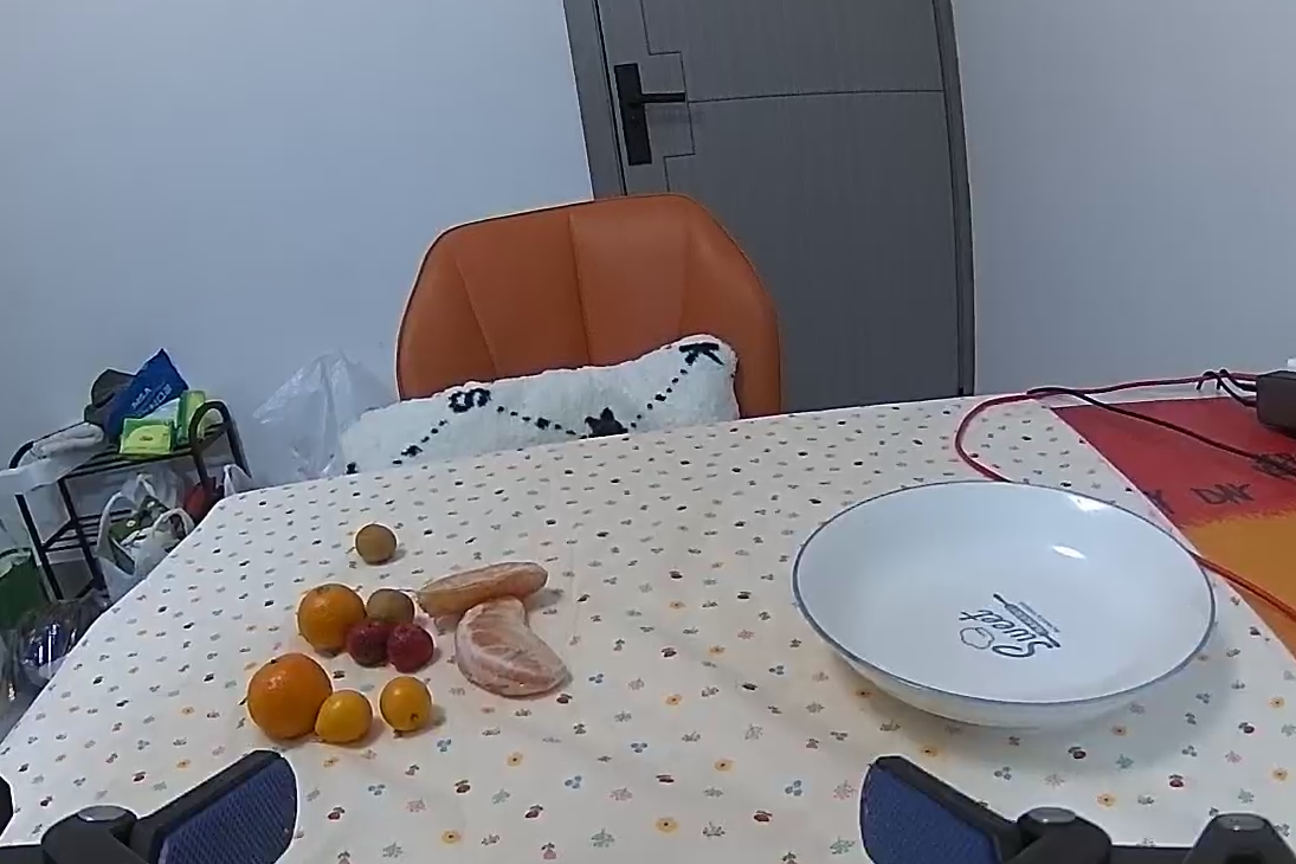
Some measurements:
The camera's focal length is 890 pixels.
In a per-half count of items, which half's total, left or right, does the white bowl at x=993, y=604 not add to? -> left
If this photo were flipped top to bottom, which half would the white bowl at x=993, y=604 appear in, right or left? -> right
